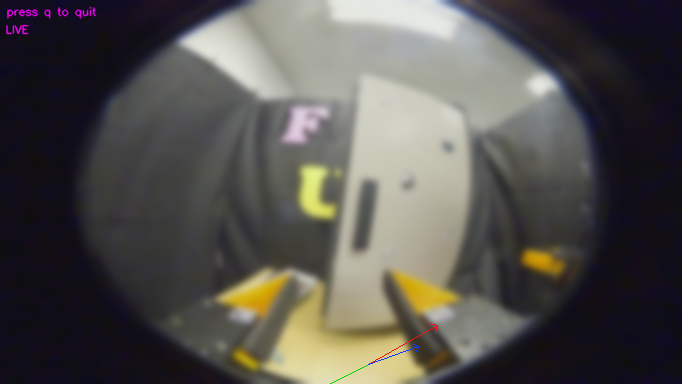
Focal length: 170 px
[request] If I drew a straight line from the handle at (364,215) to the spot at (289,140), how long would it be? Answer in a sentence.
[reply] That's roughly 93.1 centimetres.
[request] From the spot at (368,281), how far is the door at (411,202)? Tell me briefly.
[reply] Roughly 26.9 centimetres.
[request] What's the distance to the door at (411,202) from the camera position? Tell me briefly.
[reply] Depth: 41.3 centimetres.
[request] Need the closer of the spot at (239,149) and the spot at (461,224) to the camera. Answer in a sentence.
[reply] The closer one is the spot at (461,224).
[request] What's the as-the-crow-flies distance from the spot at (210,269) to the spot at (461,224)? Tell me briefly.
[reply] About 137.4 centimetres apart.
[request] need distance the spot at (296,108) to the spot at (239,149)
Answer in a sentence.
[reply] I get 55.4 centimetres.
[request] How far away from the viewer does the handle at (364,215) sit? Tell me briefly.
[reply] Approximately 39.9 centimetres.
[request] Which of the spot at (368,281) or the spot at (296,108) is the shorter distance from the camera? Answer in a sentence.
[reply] The spot at (368,281) sits closer.
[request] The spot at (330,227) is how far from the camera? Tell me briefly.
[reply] 95.3 centimetres from the camera.
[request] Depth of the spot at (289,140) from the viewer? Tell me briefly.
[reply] Roughly 108.2 centimetres.
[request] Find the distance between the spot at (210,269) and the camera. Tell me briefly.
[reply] Roughly 78.6 centimetres from the viewpoint.
